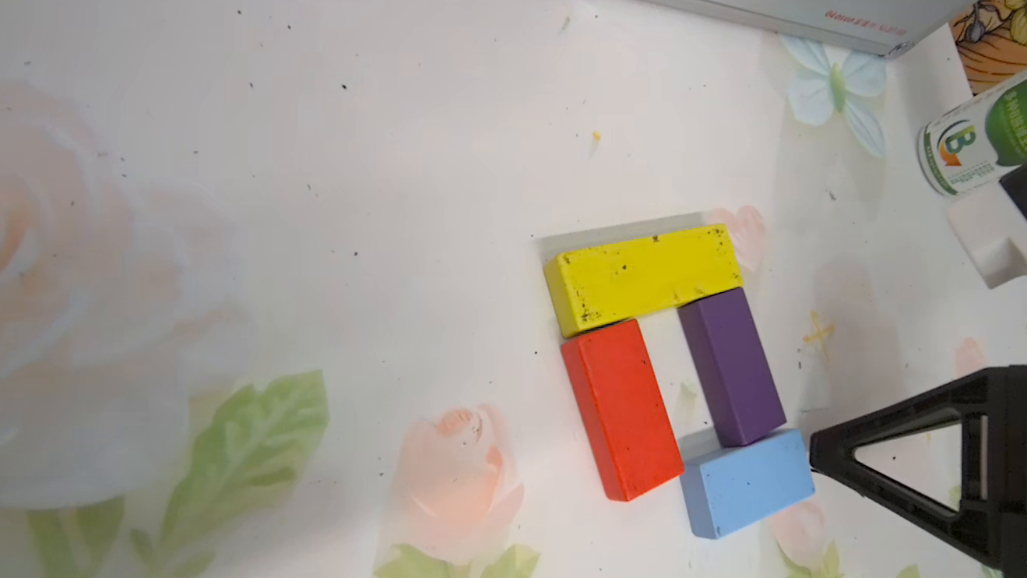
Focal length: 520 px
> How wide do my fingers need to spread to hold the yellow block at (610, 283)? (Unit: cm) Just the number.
2.9
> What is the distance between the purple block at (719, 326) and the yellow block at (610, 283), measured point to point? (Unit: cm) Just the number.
5.4
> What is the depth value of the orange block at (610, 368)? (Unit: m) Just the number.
0.197
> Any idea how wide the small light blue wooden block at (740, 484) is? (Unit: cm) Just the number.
3.0
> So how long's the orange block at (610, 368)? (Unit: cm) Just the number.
5.9
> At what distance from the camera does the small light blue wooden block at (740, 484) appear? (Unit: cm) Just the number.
21.6
